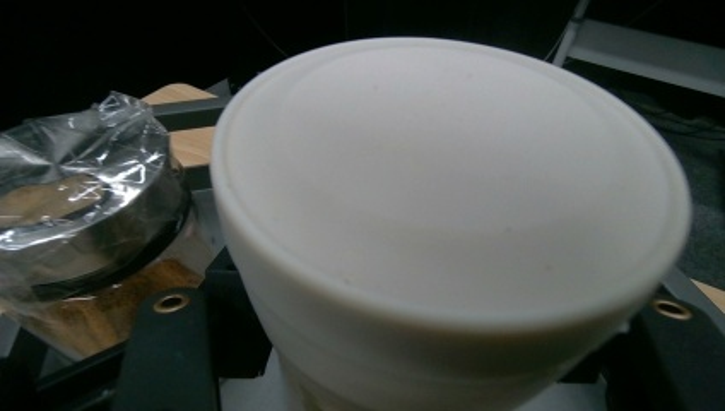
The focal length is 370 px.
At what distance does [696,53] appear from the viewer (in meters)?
1.453

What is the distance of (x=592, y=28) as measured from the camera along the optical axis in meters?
1.606

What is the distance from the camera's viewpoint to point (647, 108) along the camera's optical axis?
1.757 metres

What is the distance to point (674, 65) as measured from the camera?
4.657 feet

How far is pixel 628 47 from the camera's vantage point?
1515 millimetres

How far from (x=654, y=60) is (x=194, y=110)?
71.74 inches

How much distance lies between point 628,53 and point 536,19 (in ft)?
1.352

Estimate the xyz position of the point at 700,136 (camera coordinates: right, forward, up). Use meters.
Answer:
(1.505, 1.635, 0.312)

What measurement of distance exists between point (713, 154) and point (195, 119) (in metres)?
2.057

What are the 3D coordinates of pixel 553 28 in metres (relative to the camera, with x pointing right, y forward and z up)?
(0.894, 1.713, 0.829)

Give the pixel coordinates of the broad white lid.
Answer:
(453,187)

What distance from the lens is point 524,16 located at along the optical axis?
165.4 centimetres

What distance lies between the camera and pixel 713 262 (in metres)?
1.166

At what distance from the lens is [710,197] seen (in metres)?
1.366
